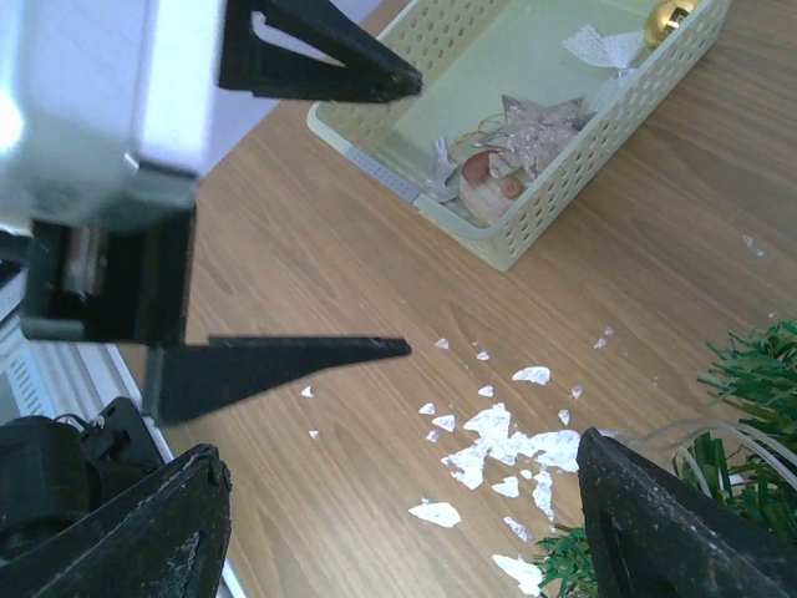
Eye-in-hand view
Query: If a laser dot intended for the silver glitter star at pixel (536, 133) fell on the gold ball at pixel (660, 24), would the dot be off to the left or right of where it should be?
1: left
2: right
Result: 2
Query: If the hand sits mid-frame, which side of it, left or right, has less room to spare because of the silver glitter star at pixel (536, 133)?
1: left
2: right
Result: 2
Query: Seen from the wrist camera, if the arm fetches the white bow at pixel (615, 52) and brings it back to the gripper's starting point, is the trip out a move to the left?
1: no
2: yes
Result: 1
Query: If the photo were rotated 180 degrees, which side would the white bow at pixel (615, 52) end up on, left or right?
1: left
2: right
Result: 1
